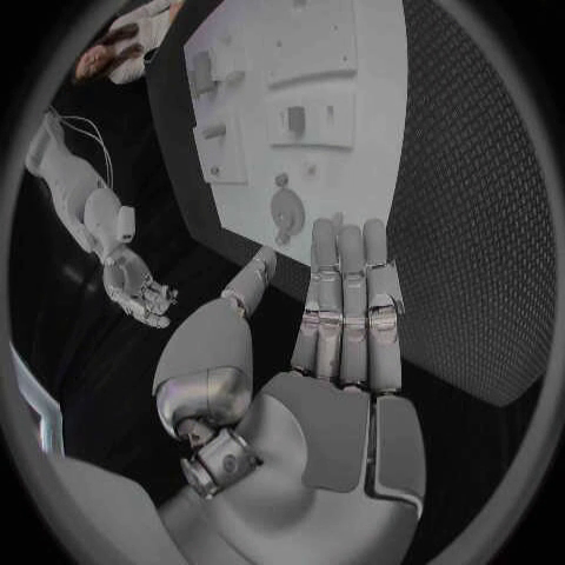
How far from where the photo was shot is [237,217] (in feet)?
1.096

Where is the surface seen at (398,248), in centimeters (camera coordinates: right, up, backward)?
(14.1, 3.4, -16.5)

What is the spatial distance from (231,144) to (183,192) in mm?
373

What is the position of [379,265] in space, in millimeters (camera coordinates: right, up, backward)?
(61, 9, -90)

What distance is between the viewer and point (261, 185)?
24.2cm

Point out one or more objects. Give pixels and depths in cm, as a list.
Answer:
- board [366,177]: 14.6 cm

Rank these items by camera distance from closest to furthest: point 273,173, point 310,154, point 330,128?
1. point 330,128
2. point 310,154
3. point 273,173

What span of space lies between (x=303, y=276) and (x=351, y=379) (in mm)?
235

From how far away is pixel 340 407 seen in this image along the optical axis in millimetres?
63

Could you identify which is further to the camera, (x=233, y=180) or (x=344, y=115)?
(x=233, y=180)

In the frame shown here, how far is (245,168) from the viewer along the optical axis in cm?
23.9

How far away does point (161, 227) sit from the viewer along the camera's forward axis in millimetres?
1080

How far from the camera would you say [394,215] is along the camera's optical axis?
0.149m

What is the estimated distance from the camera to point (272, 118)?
16.1cm

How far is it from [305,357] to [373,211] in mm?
153

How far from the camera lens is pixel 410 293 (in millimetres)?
178

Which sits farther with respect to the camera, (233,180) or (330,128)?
(233,180)

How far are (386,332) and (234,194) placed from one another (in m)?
0.317
